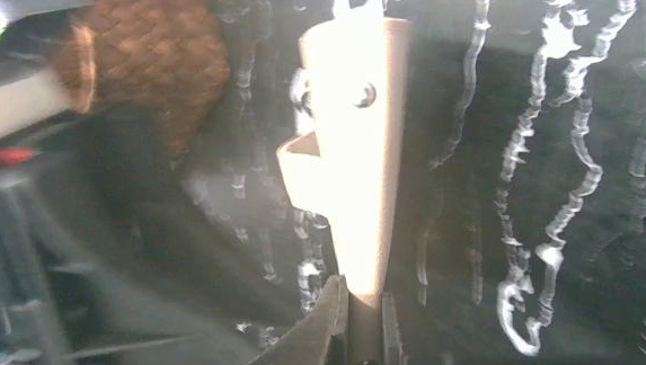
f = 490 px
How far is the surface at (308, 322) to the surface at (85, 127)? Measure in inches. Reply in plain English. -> I'd say 4.6 inches.
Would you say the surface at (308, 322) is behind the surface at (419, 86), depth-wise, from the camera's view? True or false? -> False
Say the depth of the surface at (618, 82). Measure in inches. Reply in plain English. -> The surface at (618, 82) sits about 4.0 inches away.
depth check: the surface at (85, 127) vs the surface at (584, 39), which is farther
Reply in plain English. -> Farther: the surface at (85, 127)
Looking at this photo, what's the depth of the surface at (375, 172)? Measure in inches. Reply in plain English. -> Looks like 4.5 inches.
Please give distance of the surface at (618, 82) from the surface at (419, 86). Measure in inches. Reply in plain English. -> 2.8 inches
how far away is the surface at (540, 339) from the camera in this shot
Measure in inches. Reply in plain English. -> That's 5.2 inches.
